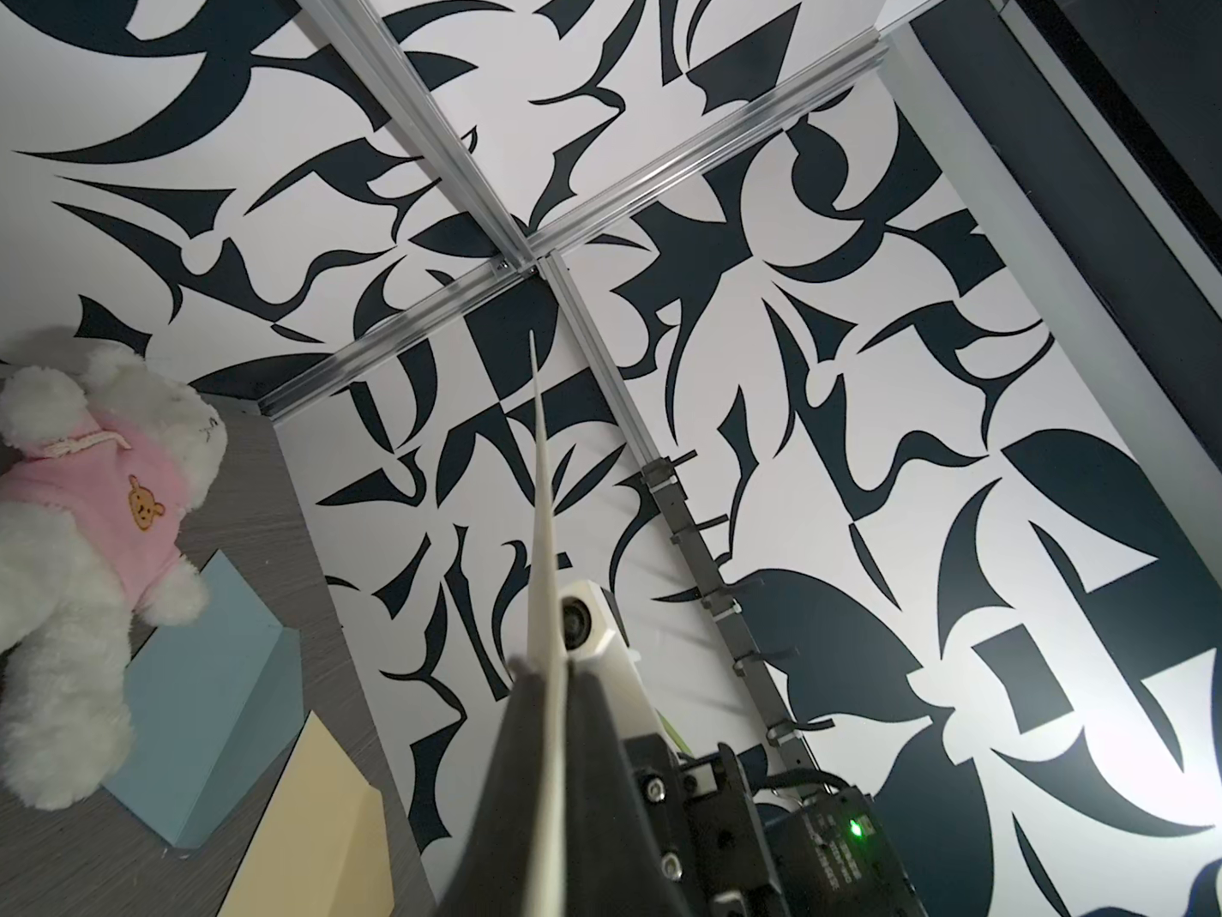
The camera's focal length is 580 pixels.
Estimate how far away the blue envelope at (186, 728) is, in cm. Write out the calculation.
Actual size ≈ 20.7 cm
Opposite edges: (124, 804), (277, 619)
Size in pixels = √((277 - 124)² + (804 - 619)²) = 240 px
Depth = focal length × actual size / size in pixels = 580 × 20.7 / 240 = 50.0 cm
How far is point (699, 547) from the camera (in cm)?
68.9
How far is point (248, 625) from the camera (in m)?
0.595
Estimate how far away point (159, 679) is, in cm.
48.0
